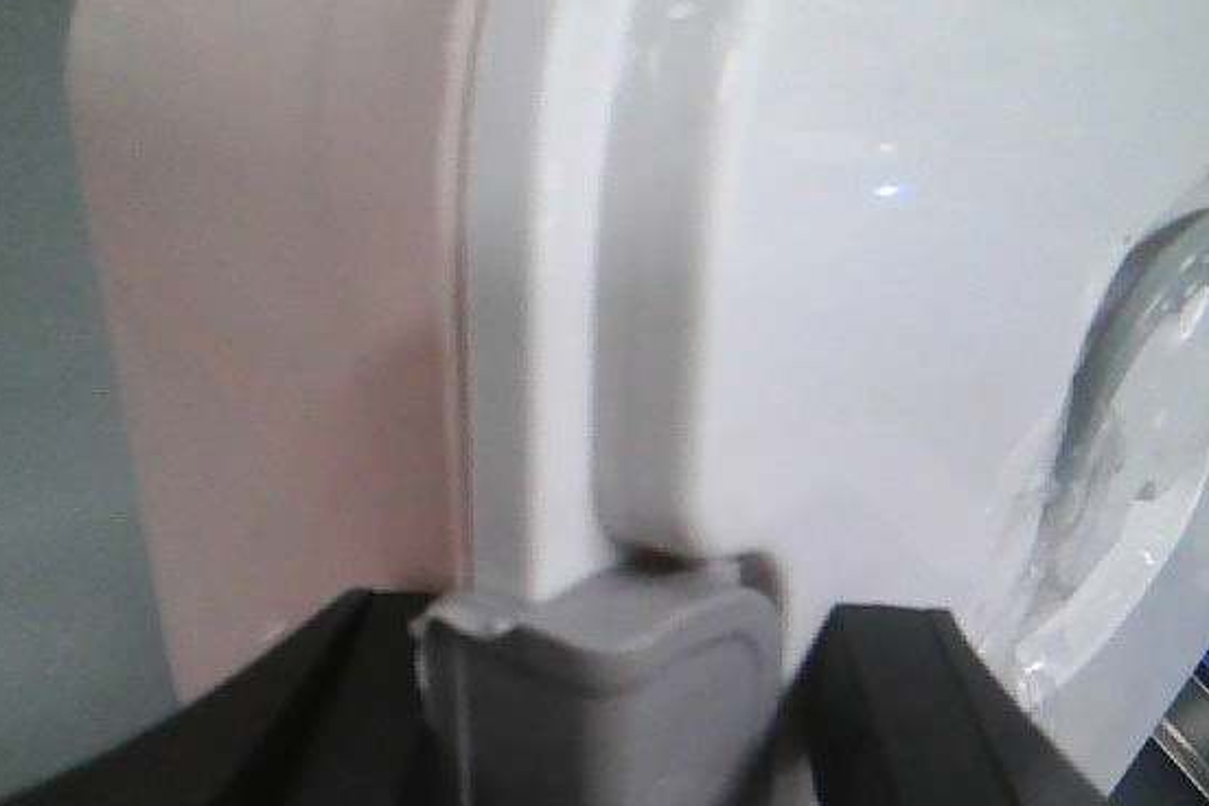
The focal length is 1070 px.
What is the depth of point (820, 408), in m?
0.11
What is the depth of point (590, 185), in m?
0.09
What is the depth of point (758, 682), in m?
0.11
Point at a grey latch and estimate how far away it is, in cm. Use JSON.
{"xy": [601, 715], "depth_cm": 9.0}
